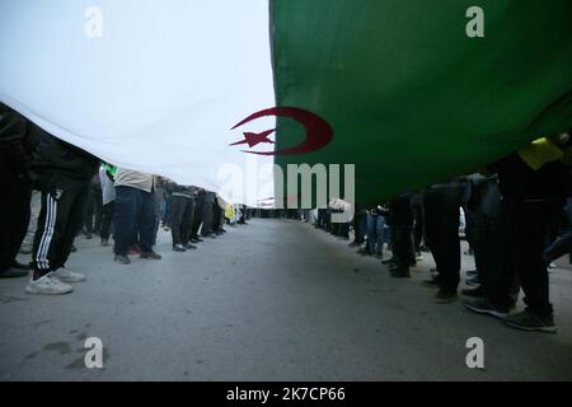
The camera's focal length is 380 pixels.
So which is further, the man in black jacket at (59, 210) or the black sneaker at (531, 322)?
the man in black jacket
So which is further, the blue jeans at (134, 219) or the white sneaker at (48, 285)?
the blue jeans
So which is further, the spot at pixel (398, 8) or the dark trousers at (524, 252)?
the dark trousers at (524, 252)
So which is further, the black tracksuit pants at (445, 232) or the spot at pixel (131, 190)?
the spot at pixel (131, 190)
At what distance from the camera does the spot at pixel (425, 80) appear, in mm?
roughly 1868 mm
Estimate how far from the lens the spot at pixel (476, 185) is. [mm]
roughly 3083 mm
